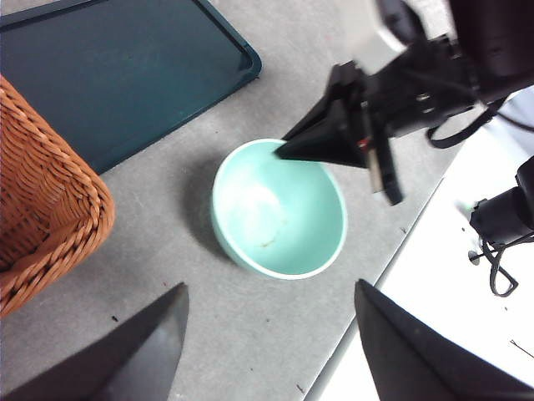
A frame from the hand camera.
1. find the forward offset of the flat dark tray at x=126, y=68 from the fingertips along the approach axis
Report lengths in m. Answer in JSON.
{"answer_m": 0.285}
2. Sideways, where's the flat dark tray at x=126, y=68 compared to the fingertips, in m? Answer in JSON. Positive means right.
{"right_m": -0.143}
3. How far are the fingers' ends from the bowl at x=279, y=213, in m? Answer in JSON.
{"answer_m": 0.247}
